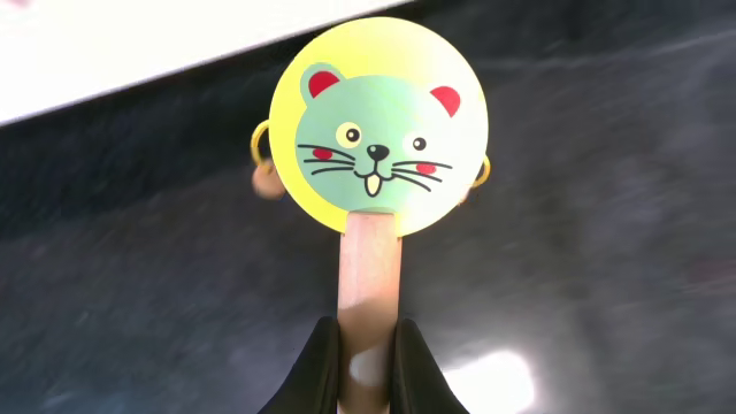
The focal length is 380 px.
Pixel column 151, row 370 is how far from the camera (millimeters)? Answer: about 218 millimeters
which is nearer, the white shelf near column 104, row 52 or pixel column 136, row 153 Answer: the white shelf near column 104, row 52
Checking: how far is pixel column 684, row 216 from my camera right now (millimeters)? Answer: about 237 millimeters
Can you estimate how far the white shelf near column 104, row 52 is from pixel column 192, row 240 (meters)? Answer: about 0.113 meters
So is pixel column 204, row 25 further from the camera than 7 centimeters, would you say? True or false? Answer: true
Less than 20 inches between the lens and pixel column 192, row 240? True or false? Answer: true
